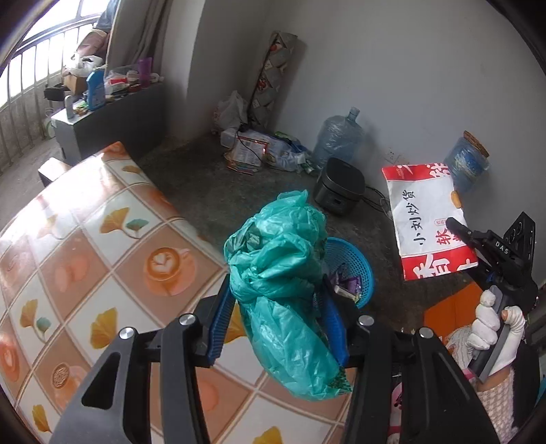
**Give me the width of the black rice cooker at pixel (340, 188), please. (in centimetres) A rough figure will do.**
23 centimetres.

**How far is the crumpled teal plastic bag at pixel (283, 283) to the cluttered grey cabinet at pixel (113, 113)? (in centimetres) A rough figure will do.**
102 centimetres.

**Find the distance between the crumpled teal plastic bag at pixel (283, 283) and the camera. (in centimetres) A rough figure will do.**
9 centimetres.

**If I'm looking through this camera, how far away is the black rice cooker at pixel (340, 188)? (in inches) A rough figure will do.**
37 inches.

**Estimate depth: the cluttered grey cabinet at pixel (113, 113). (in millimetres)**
605 millimetres.

